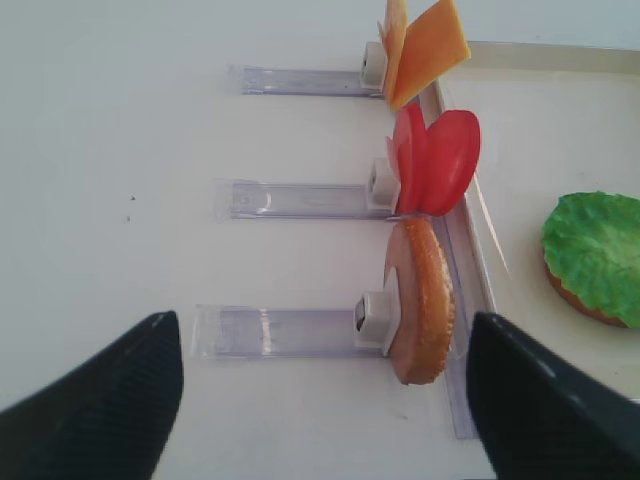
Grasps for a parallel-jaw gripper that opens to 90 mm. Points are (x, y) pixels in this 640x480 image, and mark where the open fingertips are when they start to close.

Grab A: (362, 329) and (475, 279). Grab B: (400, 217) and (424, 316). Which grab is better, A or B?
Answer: A

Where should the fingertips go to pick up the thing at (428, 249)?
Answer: [[362, 280], [460, 261]]

